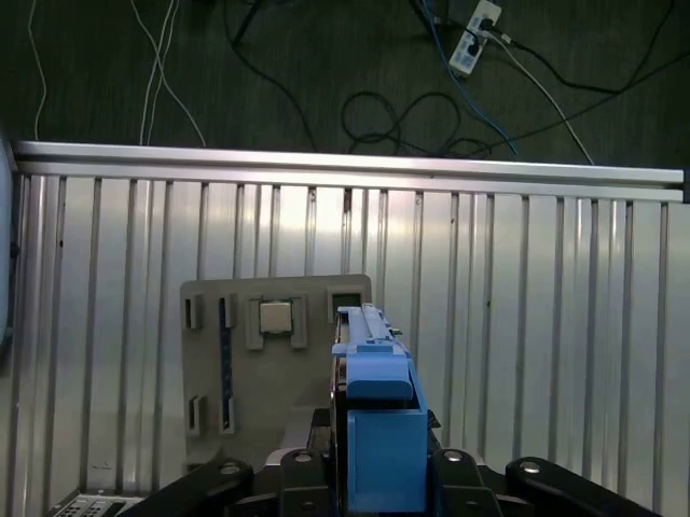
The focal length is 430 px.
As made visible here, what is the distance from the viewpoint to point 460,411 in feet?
1.552

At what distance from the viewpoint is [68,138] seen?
133.9 centimetres

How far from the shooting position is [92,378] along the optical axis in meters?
0.470

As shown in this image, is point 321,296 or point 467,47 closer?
point 321,296

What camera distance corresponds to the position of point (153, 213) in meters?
0.475

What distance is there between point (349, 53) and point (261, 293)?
1113mm

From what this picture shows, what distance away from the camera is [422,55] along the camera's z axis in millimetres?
1329

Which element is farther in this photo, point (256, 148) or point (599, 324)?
point (256, 148)

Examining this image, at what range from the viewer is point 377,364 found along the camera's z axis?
4.70 inches

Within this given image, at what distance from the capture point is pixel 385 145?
1.328 meters

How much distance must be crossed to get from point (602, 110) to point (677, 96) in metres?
0.246

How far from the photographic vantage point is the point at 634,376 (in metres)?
0.477

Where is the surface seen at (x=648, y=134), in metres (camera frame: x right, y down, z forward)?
(0.972, -0.411, 1.343)

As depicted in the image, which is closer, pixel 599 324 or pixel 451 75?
pixel 599 324

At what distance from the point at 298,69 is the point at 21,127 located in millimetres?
899

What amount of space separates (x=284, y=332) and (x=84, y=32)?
1425 mm

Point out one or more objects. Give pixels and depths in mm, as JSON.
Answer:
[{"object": "disk", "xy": [377, 389], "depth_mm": 115}]

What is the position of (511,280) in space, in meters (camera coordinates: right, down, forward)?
(0.189, 0.019, 0.478)
